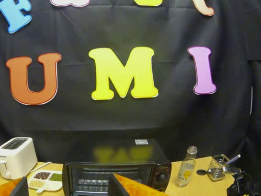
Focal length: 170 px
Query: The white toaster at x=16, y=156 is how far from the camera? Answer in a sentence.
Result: From the lens, the white toaster at x=16, y=156 is about 0.487 metres away.
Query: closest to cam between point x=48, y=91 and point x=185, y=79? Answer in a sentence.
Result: Between point x=48, y=91 and point x=185, y=79, the lens is nearest to point x=48, y=91.
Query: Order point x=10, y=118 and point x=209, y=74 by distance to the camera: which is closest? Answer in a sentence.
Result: Of point x=10, y=118 and point x=209, y=74, the shallower in depth is point x=10, y=118.
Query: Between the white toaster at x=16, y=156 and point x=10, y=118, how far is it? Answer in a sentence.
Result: A straight line from point x=10, y=118 to the white toaster at x=16, y=156 would be 0.315 metres long.
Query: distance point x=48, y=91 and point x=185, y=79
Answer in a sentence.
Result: Going straight from point x=48, y=91 to point x=185, y=79 covers 0.711 metres.
